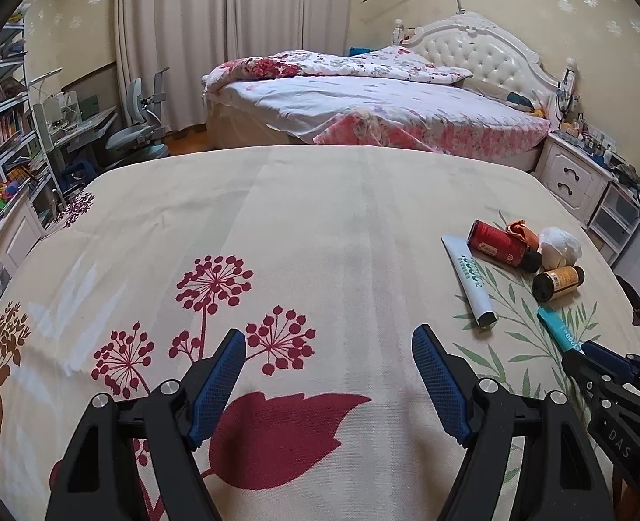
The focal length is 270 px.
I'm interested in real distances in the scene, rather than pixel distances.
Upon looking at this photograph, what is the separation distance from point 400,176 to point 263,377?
0.839 ft

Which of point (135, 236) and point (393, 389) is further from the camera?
point (135, 236)

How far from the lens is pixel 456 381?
0.075 meters

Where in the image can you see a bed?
(368, 105)

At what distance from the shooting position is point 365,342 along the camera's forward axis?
0.148 metres

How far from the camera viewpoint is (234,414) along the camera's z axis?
115 millimetres

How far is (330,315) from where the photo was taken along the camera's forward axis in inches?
6.34

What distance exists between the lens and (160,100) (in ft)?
5.100

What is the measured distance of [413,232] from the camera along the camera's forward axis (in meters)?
0.219

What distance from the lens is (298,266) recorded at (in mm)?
190

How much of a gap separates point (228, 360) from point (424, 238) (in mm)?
179

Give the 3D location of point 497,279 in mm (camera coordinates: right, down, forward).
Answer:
(141, 15, 180)

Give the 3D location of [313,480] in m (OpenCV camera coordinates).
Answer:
(-0.004, 0.101, 0.093)

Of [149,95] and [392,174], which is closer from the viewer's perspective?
[392,174]

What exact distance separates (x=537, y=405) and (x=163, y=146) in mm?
2416

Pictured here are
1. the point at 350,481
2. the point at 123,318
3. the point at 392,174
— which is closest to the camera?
the point at 350,481

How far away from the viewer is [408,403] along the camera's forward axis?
0.120 m

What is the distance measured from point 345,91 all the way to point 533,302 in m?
0.782
